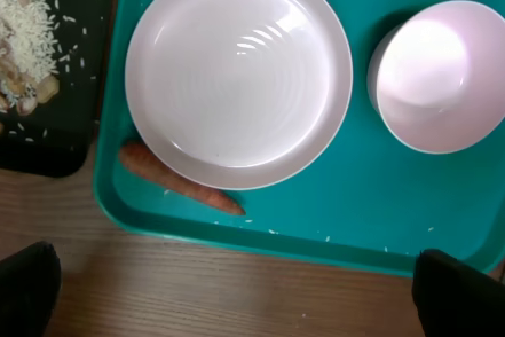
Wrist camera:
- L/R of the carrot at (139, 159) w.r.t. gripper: Left
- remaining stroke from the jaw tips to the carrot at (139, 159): 0.200 meters
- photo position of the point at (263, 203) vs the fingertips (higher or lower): Higher
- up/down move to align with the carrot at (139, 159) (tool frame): Down by 0.087 meters
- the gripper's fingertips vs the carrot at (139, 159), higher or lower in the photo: Lower
